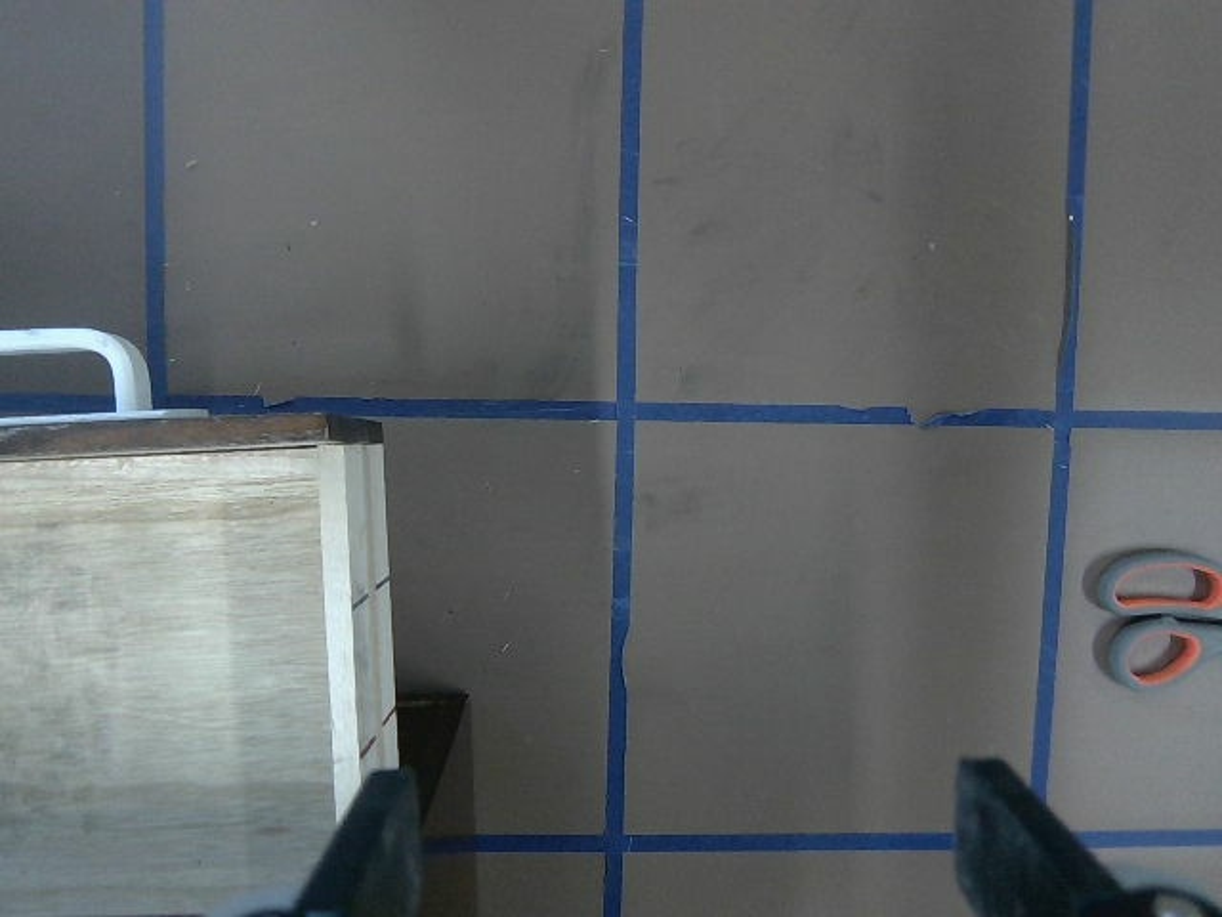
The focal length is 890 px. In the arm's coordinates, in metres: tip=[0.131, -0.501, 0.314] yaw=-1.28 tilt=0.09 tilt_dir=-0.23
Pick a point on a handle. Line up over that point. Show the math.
Handle: pixel (1114, 602)
Where the gripper would land: (615, 556)
Error right in the image: about 0.276 m
Error up in the image: about -0.034 m
Image right, in the arm's axes = (cos(yaw), sin(yaw)) = (cos(-1.28), sin(-1.28)) = (0.287, -0.958)
Image up, in the arm's axes = (-sin(yaw), cos(yaw)) = (0.958, 0.287)
Move = error right * image right + error up * image up = 0.276 * (0.287, -0.958) + (-0.034) * (0.958, 0.287) = (0.047, -0.274) m
Goal = tip + move = (0.131, -0.501) + (0.047, -0.274) = (0.178, -0.775) m
Length of the move = sqrt(0.047^2 + (-0.274)^2) = 0.278 m
Already lined up (within 0.02 m)? 0.278 >= 0.02, so no
